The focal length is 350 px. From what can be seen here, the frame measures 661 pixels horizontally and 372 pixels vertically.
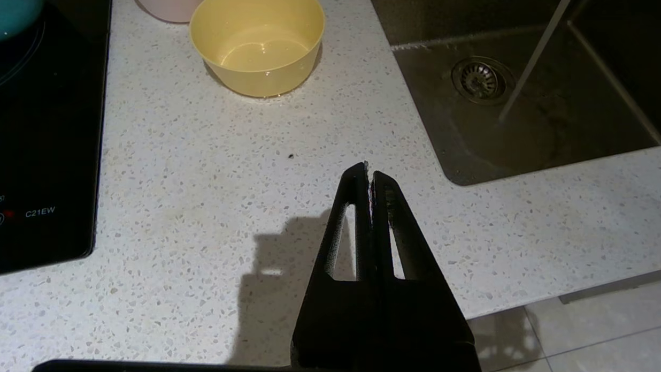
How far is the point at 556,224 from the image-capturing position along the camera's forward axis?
28.2cm

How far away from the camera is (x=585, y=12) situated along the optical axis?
0.658 m

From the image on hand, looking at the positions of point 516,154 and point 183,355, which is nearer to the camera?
point 183,355

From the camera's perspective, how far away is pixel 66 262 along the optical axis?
0.258 meters

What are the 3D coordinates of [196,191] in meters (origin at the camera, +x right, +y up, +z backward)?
(-0.109, -0.005, -0.284)

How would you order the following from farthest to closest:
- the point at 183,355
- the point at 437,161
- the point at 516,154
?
the point at 516,154, the point at 437,161, the point at 183,355

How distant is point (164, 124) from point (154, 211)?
0.270 ft

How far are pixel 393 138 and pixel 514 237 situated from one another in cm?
12.9

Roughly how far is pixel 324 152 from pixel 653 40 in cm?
63.3

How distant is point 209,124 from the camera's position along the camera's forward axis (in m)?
0.311

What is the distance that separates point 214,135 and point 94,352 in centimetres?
18.4

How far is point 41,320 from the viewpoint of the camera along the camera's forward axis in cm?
24.1

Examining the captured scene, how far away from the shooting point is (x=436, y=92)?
60.3 centimetres

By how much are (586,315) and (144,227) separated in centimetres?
117.4

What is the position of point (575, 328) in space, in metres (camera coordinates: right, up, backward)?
(0.690, -0.402, -0.958)

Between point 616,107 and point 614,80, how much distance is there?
59 mm

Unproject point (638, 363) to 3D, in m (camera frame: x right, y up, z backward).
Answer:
(0.825, -0.476, -0.908)

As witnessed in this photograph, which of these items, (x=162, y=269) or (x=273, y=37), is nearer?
(x=162, y=269)

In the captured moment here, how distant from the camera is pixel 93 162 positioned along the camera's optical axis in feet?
0.940

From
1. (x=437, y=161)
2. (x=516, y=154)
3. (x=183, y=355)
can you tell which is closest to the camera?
(x=183, y=355)

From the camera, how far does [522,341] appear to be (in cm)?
94.6

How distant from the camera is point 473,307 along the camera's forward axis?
0.252 meters
